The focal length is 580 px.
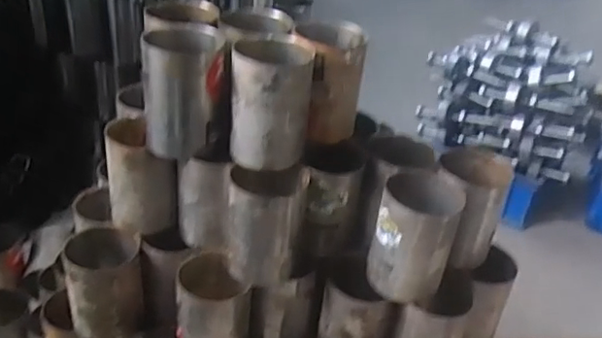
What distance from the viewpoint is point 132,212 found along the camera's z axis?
74.0 cm

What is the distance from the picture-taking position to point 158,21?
67.4cm

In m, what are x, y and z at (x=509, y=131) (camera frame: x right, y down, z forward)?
(0.504, -0.090, 1.412)

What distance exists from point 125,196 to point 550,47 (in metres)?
1.137

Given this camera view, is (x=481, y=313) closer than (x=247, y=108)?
No

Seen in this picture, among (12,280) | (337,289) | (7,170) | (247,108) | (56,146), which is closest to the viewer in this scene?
(247,108)

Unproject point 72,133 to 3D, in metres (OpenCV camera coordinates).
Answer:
(-0.553, -0.086, 1.412)

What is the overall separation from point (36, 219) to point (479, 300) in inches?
38.67

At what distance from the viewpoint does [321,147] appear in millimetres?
747

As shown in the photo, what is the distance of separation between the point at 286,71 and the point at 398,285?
279 mm

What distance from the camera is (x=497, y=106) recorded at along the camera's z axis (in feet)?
4.599

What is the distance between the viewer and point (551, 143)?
139.3 centimetres

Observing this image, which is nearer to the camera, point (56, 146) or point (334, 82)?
point (334, 82)

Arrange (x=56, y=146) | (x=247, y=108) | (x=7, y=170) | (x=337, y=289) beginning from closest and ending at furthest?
(x=247, y=108) → (x=337, y=289) → (x=7, y=170) → (x=56, y=146)

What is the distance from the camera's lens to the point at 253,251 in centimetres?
68.7

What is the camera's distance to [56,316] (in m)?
0.787

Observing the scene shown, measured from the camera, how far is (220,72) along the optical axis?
65.1 centimetres

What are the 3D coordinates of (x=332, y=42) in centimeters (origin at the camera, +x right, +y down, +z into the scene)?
(4.1, -16.3, 74.9)

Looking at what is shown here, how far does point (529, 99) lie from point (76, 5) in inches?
41.65

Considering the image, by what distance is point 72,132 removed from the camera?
1.412 m

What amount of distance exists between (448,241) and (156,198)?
14.25 inches

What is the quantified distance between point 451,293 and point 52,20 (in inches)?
43.46

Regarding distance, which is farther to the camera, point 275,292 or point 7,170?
point 7,170
